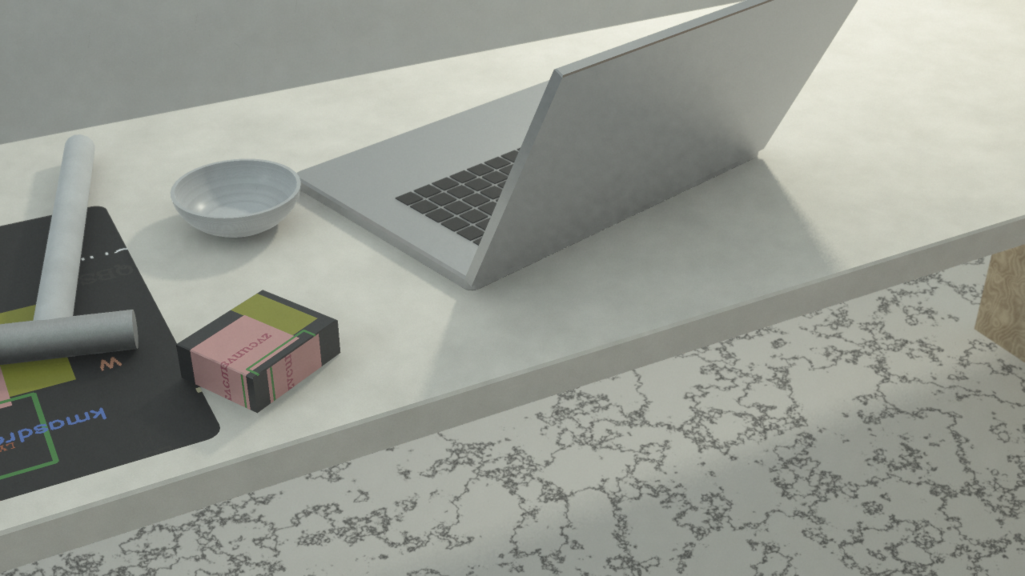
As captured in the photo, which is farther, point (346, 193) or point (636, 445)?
point (636, 445)

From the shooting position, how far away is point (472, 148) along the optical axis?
1100 millimetres

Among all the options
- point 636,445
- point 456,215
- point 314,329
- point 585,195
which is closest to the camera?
point 314,329

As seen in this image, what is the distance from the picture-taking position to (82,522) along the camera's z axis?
2.404 feet

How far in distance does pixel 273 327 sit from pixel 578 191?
23.8 cm

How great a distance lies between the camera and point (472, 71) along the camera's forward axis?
127.7 centimetres

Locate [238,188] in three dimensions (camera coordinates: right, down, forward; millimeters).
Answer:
(-223, -81, 1036)

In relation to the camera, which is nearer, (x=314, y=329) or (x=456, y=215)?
(x=314, y=329)

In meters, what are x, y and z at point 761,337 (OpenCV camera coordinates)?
(0.389, 0.077, 1.986)

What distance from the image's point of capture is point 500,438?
177.3 centimetres

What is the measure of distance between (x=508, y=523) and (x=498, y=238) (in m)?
0.81

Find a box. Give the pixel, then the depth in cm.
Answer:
[259,350], 81.3 cm

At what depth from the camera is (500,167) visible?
3.503ft

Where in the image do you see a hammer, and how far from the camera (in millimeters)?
(62, 281), 890 millimeters

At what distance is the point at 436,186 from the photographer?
1039mm

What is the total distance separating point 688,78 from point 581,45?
467 mm

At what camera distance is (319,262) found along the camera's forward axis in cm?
96.0

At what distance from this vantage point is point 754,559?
5.159ft

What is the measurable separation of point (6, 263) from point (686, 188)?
1.763ft
